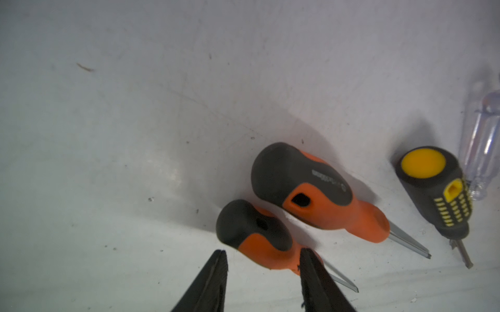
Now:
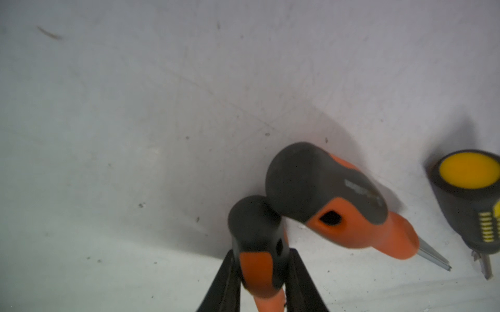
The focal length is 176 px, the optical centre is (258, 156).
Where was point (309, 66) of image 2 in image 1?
[283, 83]
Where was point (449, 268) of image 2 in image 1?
[429, 256]
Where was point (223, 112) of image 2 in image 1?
[216, 121]
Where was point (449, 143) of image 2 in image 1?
[411, 141]
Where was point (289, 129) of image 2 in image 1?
[270, 133]
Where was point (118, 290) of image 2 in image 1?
[129, 275]
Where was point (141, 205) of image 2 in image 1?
[150, 199]
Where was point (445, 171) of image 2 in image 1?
[405, 165]
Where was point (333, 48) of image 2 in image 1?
[302, 69]
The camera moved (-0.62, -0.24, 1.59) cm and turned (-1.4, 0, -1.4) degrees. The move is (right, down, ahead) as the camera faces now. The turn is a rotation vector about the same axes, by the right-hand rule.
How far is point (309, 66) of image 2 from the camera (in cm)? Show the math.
In image 1: (283, 83)
Lens distortion: small, but non-square pixels can throw off triangulation
Estimated depth: about 6.4 cm
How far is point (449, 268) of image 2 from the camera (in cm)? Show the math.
In image 1: (429, 256)
Lens distortion: small, but non-square pixels can throw off triangulation
Estimated depth: about 15.3 cm
